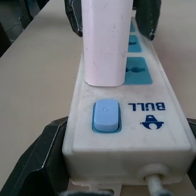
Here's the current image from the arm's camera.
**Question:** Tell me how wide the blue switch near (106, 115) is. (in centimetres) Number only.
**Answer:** 1.2

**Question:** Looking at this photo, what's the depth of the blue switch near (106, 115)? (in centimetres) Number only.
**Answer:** 7.4

